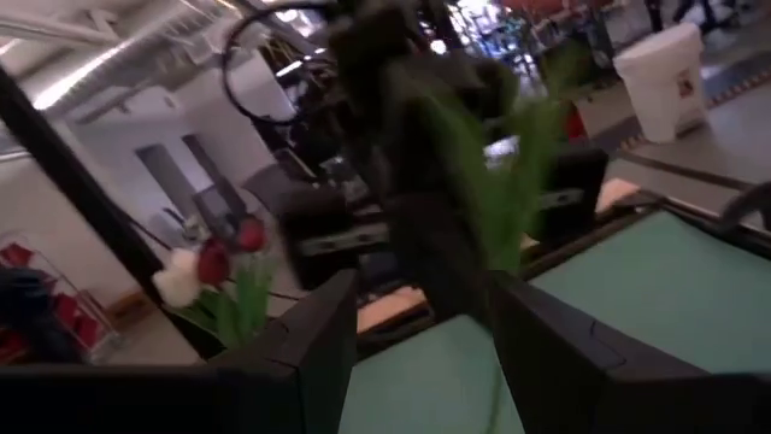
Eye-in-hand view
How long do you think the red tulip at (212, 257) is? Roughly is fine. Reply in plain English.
Lengthwise, the red tulip at (212, 257) comes in at around 49 millimeters.

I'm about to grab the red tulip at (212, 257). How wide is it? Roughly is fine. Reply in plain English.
The estimated width of the red tulip at (212, 257) is 30 millimeters.

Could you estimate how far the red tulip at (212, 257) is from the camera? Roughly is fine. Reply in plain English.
The distance between the lens and the red tulip at (212, 257) is 393 millimeters.

